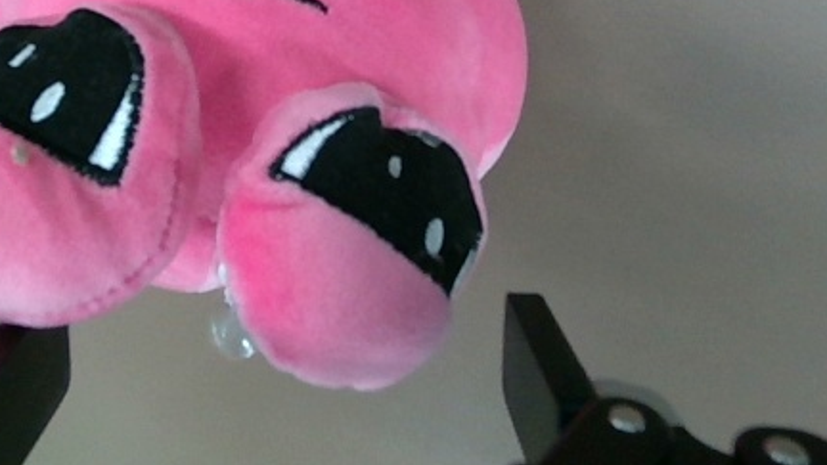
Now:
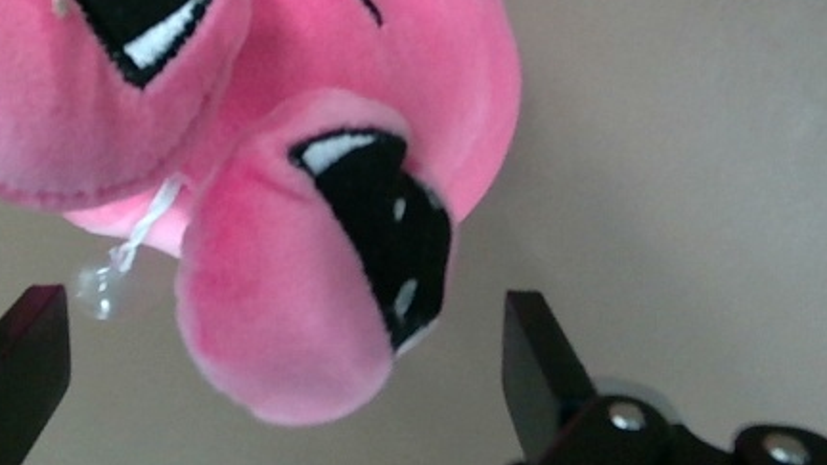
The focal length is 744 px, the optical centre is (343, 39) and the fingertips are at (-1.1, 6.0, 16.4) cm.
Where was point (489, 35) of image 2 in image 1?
out of view
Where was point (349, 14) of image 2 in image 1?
[291, 17]
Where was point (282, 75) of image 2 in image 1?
[257, 98]
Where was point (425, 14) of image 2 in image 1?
out of view
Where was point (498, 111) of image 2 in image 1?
[491, 16]
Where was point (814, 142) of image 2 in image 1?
out of view
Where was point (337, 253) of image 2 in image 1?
[345, 234]
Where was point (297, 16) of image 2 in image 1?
[245, 44]
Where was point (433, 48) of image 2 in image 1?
[388, 3]
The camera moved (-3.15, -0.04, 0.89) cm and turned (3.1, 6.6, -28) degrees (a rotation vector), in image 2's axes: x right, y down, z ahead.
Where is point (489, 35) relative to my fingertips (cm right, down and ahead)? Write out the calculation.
Match in image 1: out of view, so can't triangulate
Depth by eye ≈ 21.5 cm
Right of the camera = (x - centre x) × depth / focal length = (489 - 343) × 21.5 / 744 = 4.2 cm
Down from the camera = (y - centre y) × depth / focal length = (35 - 39) × 21.5 / 744 = -0.1 cm
Offset = (right, down, depth) - fingertips = (4.2, -0.1, 21.5) - (-1.1, 6.0, 16.4) = (5.3, -6.1, 5.1) cm
Between the fingers? no
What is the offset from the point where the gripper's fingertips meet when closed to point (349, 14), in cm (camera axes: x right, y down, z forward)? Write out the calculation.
Match in image 1: (291, 17)
Lens distortion: small
Without the rotation = (291, 17) rotated by (-3.1, -6.6, 28) degrees = (214, 13)
Disparity in x = 214 - 349 = -135 px
Pixels from centre = 214 - 343 = -129 px
Depth = (focal length × move right - pixels from centre × move ahead) / disparity = (744 × (-3.15) - (-129) × 0.89) / (-135) = (-2343.6 - (-114.81)) / (-135) = -2228.79 / (-135) = 16.5 cm
Right of the camera = (x - centre x) × depth / focal length = (349 - 343) × 16.5 / 744 = 0.1 cm
Down from the camera = (y - centre y) × depth / focal length = (14 - 39) × 16.5 / 744 = -0.6 cm
Offset = (right, down, depth) - fingertips = (0.1, -0.6, 16.5) - (-1.1, 6.0, 16.4) = (1.2, -6.6, 0.1) cm
Between the fingers? no
